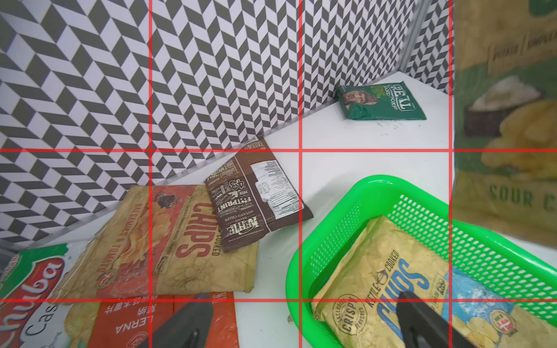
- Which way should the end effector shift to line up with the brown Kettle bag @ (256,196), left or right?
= left
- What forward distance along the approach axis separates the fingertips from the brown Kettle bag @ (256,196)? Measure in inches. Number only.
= 10.6
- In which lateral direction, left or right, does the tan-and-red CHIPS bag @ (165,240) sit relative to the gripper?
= left
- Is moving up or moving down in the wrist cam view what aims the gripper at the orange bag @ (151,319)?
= down
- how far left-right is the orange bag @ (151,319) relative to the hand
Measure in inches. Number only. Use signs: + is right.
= -7.9
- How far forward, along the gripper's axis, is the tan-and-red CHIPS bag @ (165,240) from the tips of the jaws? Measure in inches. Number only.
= 7.4
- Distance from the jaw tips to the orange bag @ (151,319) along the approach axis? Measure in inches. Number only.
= 4.0
